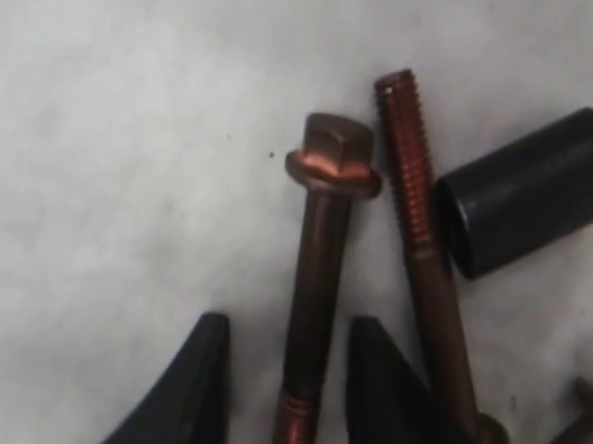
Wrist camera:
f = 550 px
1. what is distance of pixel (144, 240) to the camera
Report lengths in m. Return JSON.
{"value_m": 0.114}
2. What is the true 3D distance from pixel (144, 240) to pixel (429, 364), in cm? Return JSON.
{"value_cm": 6.3}
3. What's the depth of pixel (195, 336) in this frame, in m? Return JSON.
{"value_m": 0.105}
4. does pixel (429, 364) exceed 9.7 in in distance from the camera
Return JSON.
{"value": false}
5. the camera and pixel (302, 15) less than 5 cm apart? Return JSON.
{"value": false}
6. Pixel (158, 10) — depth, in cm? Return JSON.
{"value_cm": 10.1}
